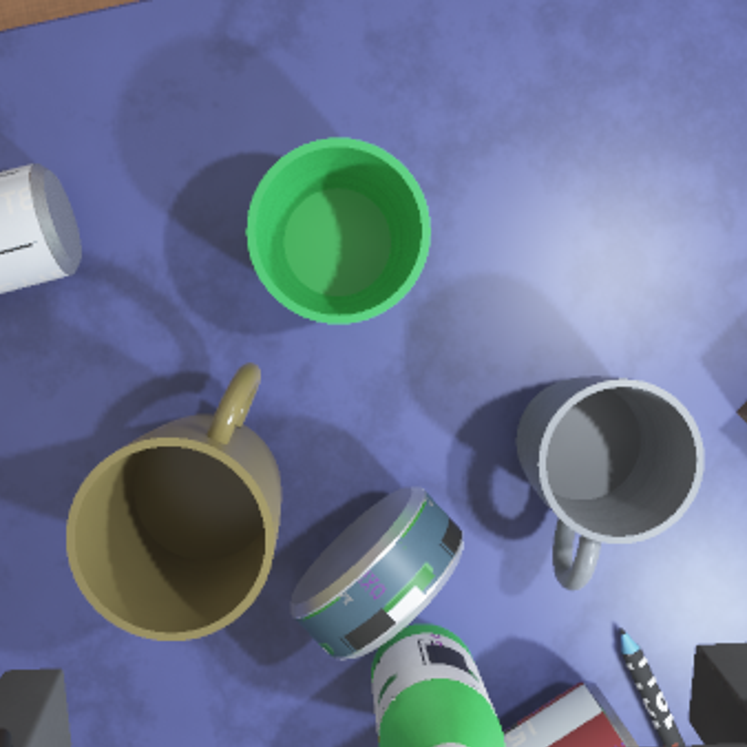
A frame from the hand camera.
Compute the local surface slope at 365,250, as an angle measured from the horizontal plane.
0°

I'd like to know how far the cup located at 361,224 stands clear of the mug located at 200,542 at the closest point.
2.9 centimeters

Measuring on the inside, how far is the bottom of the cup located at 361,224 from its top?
6.3 centimeters

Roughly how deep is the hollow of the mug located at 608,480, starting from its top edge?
6.4 centimeters

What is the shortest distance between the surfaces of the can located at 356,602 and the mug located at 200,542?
2.3 centimeters

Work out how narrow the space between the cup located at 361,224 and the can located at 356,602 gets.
8.3 centimeters

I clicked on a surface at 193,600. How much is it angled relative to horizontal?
89°

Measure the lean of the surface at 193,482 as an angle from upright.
90°

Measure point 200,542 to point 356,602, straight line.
11.0 centimeters

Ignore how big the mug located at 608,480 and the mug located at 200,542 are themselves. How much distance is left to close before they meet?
11.5 centimeters

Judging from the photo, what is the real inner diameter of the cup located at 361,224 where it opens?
7.2 centimeters

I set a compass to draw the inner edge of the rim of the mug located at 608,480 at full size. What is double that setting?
6.6 centimeters

